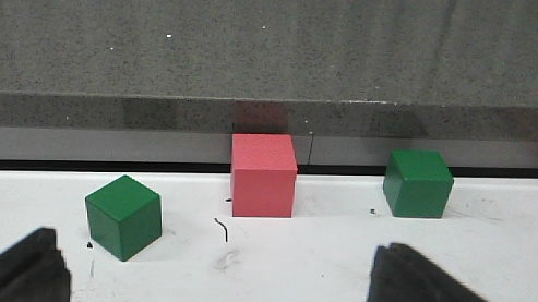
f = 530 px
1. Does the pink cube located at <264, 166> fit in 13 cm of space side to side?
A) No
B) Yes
B) Yes
